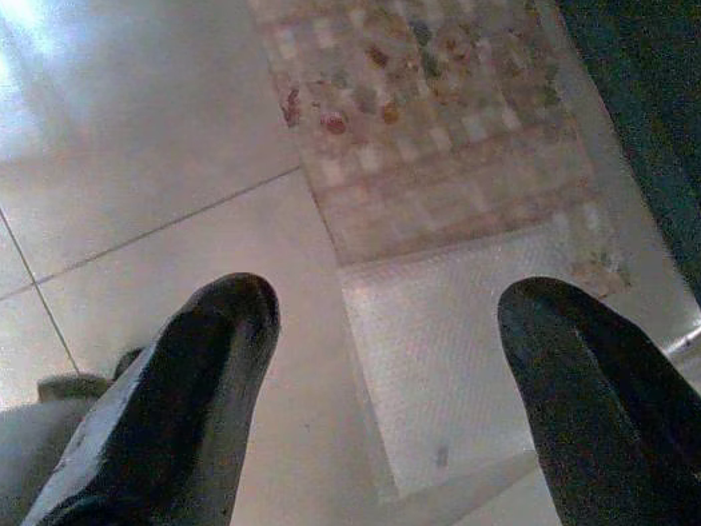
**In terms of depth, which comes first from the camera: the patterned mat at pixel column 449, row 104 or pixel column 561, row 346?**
pixel column 561, row 346

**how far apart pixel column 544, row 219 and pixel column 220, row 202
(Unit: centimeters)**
43.7 cm

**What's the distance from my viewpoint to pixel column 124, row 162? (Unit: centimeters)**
62.4 cm

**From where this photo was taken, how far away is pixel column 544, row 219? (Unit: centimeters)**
74.5 cm

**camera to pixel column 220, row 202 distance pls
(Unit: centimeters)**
64.7 cm

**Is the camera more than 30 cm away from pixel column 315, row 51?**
yes

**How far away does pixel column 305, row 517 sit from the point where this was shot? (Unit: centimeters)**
65.6 cm

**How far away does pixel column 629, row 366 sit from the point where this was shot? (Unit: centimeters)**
7.1 cm

